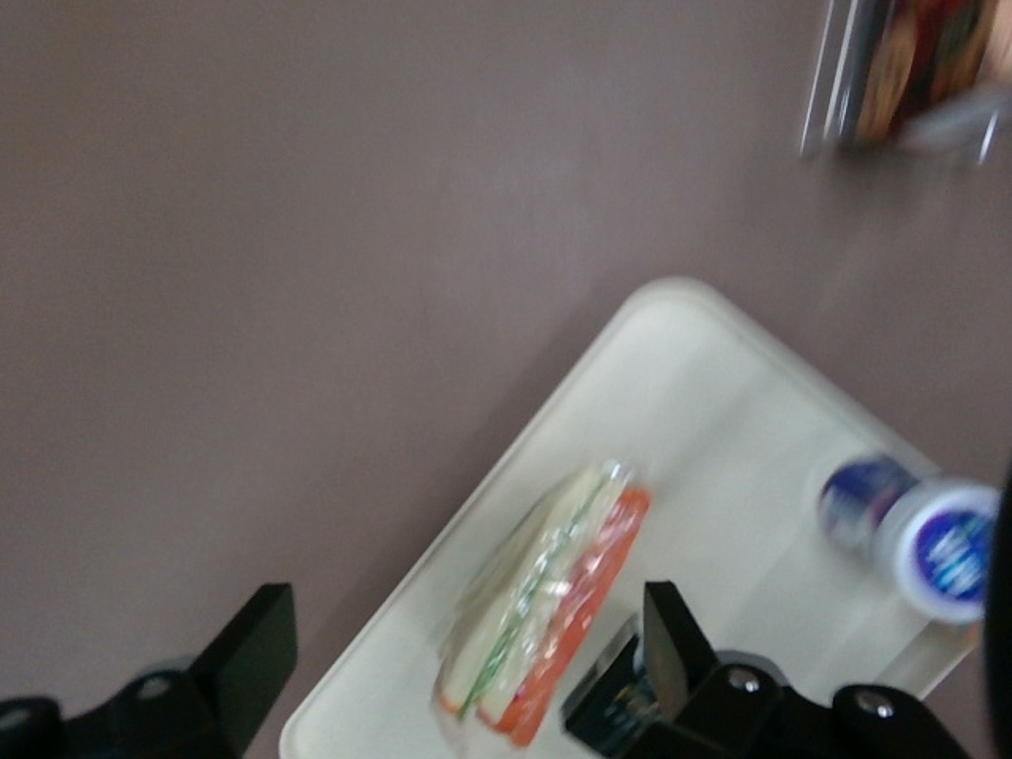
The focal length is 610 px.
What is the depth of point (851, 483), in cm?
31.4
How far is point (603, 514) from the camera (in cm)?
32.6
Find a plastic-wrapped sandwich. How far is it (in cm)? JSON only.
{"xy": [528, 607], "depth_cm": 28.8}
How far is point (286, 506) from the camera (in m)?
0.36
